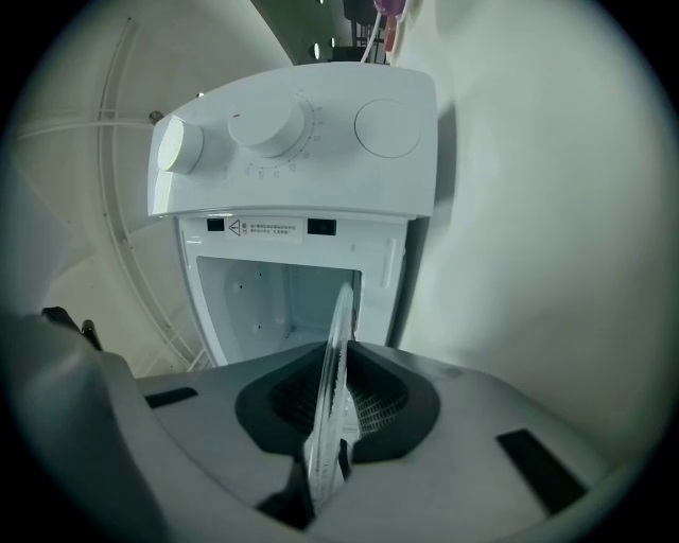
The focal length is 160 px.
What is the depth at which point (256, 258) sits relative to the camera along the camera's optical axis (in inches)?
4.97

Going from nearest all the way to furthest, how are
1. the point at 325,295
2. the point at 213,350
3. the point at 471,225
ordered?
the point at 471,225 → the point at 213,350 → the point at 325,295

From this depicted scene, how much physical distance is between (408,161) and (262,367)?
0.126 metres

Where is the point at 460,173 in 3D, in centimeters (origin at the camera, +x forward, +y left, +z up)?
(7.5, -7.1, 5.7)

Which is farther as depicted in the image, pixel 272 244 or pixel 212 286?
pixel 212 286

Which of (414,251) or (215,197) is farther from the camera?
(414,251)

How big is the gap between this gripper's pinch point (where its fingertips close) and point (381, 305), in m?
0.051

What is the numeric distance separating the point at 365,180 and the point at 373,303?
9.5 centimetres

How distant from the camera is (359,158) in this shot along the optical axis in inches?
2.83

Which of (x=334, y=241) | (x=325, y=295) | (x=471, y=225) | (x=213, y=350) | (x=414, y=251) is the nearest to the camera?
(x=471, y=225)

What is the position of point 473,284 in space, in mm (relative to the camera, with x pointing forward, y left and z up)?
(69, -67, -9)

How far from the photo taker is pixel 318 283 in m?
0.387

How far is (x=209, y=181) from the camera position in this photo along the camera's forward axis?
0.256 ft

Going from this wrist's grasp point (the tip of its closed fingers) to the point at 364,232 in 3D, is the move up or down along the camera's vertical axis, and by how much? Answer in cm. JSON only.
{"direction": "up", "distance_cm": 7.8}

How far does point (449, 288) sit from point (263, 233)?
0.140 metres

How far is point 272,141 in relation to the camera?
62mm

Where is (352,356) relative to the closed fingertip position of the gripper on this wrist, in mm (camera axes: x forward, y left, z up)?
(-12, -13, -4)

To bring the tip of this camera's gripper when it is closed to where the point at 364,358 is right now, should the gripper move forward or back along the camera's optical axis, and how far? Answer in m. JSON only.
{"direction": "back", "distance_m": 0.022}

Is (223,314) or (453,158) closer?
(453,158)

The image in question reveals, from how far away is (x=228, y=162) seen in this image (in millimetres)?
73

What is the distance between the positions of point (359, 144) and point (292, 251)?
0.087m

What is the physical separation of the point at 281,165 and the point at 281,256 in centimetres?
6.9

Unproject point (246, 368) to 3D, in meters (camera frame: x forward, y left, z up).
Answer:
(0.062, 0.045, -0.048)

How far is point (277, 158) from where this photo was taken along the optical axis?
7.3 cm

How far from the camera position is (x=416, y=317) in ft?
0.432

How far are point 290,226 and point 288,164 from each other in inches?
1.92

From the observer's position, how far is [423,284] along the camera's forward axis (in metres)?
0.124
